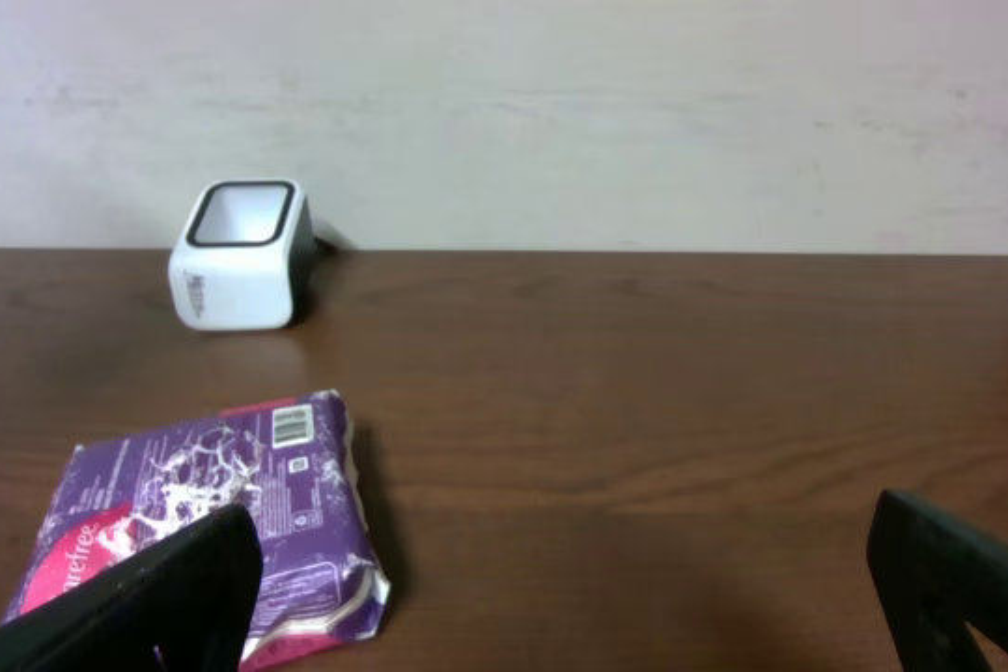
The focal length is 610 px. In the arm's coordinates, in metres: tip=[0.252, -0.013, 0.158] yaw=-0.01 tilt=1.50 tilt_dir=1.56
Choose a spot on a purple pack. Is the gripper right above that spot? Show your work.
Purple pack: pixel (262, 456)
Spot straight below the gripper: below the image
Error right in the image ≈ -0.128 m
Error up in the image ≈ 0.140 m
Image right, in the arm's axes = (cos(yaw), sin(yaw)) = (cos(-0.01), sin(-0.01)) = (1.000, -0.010)
Image up, in the arm's axes = (-sin(yaw), cos(yaw)) = (0.010, 1.000)
Move = error right · image right + error up · image up = -0.128 · (1.000, -0.010) + 0.140 · (0.010, 1.000) = (-0.127, 0.141) m
Goal = tip + move = (0.252, -0.013) + (-0.127, 0.141) = (0.125, 0.128) m
Distance to move = √((-0.127)² + 0.141²) = 0.190 m
Lined up (within 0.02 m)? 0.190 ≥ 0.02, so no
